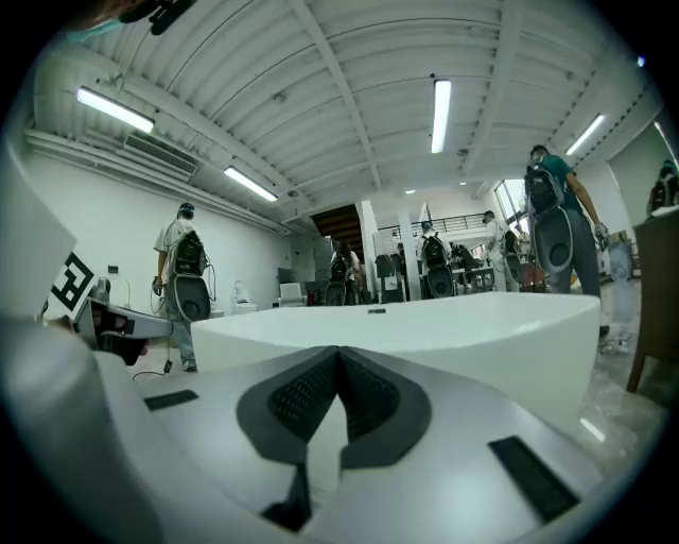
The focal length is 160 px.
Question: The point at <268, 197> vs the point at <423, 131>: is the first one farther from the camera?
Answer: yes

Question: Not the pixel distance, the real one: how far is the point at <350, 135> from the point at <296, 289>?
Answer: 3.08 m

Question: The point at <296, 289> nearer to the lens than the point at <440, 255>?
Answer: no

Question: Depth of the point at <431, 184> from the viewer?
Answer: 2.89 m

Question: the point at <240, 291> further than 2 m from cam
Answer: yes

